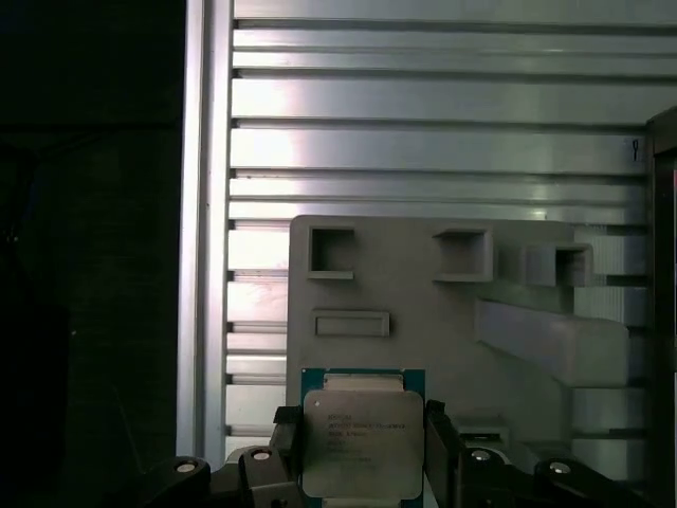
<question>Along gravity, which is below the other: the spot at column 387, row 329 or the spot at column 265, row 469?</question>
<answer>spot at column 387, row 329</answer>
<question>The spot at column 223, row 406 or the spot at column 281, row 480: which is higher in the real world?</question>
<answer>spot at column 281, row 480</answer>
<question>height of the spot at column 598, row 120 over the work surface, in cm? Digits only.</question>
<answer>0.0</answer>
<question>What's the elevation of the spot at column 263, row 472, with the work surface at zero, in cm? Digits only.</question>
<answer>22.2</answer>
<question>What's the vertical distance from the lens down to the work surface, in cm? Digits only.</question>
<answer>32.5</answer>
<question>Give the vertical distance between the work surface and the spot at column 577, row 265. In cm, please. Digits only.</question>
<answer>3.4</answer>
